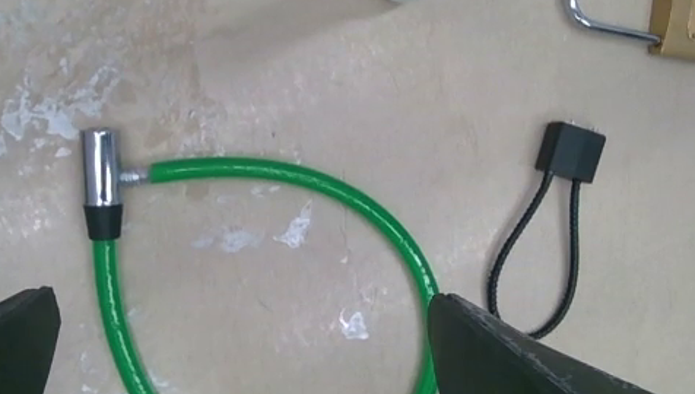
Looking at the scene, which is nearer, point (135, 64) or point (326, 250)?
point (135, 64)

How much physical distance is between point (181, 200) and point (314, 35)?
0.398 feet

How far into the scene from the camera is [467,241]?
0.401 meters

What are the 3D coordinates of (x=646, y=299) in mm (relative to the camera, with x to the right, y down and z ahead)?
(199, 69, 445)

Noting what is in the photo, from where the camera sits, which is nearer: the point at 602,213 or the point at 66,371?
the point at 66,371

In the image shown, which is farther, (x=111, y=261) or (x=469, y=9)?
(x=469, y=9)

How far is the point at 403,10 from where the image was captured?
37.9 centimetres

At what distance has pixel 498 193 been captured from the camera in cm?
40.5

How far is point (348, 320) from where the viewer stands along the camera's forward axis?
1.242 ft

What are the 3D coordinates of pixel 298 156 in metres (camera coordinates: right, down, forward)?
(-0.029, -0.023, 0.363)

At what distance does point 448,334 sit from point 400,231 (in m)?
0.245

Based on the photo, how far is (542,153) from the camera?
15.94 inches

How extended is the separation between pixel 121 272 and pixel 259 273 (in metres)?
0.077

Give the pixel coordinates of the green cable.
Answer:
[244, 307]

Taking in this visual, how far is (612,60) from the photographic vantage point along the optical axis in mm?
426

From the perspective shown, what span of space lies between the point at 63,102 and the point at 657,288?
39.7 centimetres

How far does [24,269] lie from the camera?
1.045ft

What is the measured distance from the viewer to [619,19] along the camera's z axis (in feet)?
1.397
